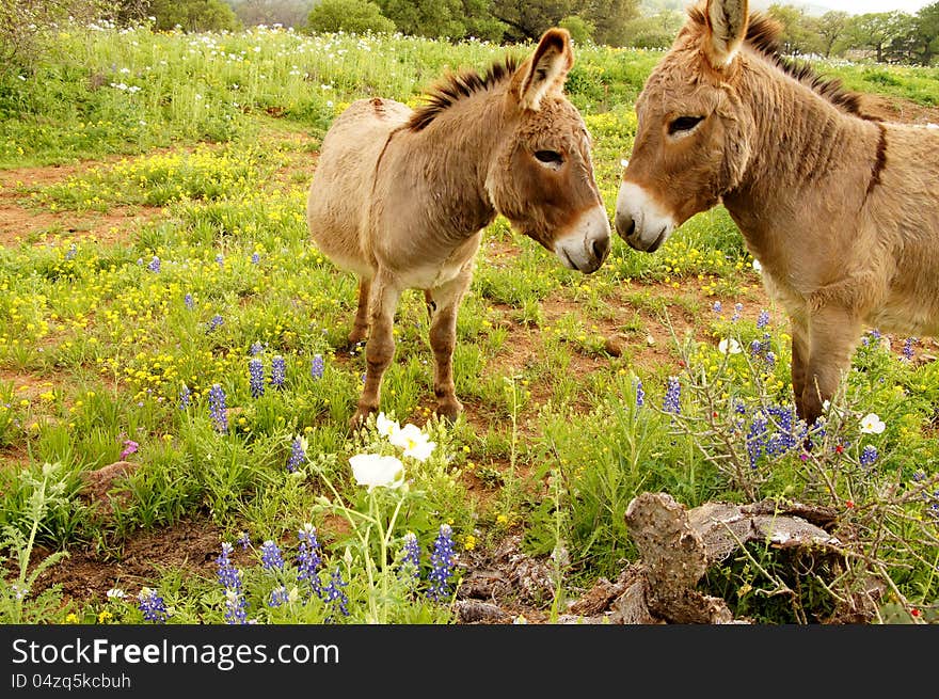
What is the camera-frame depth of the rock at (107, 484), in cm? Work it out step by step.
Edges: (78, 493), (130, 493)
Physical size across the view ≈ 23.0 cm
Apparent size = 130 − 78 = 52 px
Focal length ≈ 670 px
Distance = focal length × physical size / apparent size = 670 × 23.0 / 52 = 296.3 cm
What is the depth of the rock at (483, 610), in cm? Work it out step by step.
Edges: (455, 617), (511, 617)
Physical size across the view ≈ 18.8 cm
Apparent size = 511 − 455 = 56 px
Distance = focal length × physical size / apparent size = 670 × 18.8 / 56 = 224.9 cm
